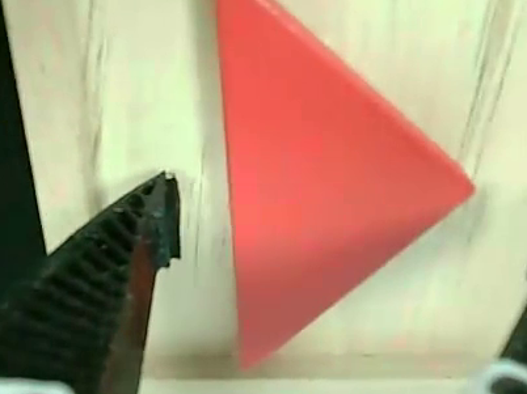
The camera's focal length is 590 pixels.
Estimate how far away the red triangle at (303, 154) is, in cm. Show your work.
Actual size ≈ 4.4 cm
Edges: (227, 160), (437, 145)
Size in the image = √((437 - 227)² + (160 - 145)²) = 211 px
Depth = focal length × actual size / size in the image = 590 × 4.4 / 211 = 12.3 cm
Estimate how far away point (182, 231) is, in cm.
13.6
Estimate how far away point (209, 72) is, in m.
0.119
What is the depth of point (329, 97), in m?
0.118
